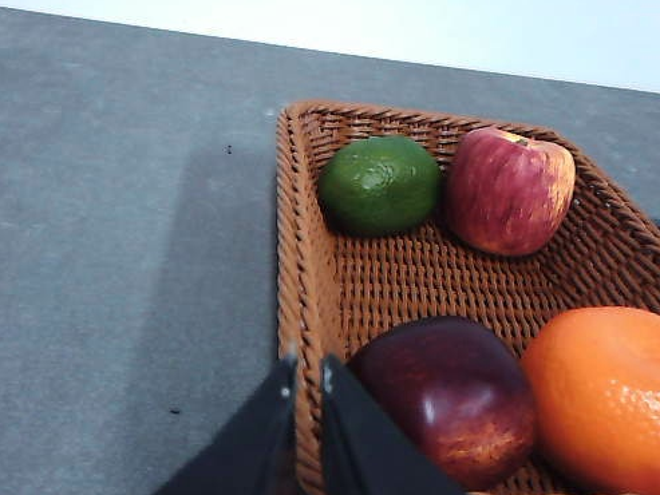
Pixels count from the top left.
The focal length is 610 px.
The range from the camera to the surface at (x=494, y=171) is 13.2 in.
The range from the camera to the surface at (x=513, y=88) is 27.8 in.
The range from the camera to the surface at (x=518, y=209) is 13.2 in.
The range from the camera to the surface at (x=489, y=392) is 7.8 in.
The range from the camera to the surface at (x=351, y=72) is 26.2 in.
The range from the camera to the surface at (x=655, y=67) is 29.8 in.
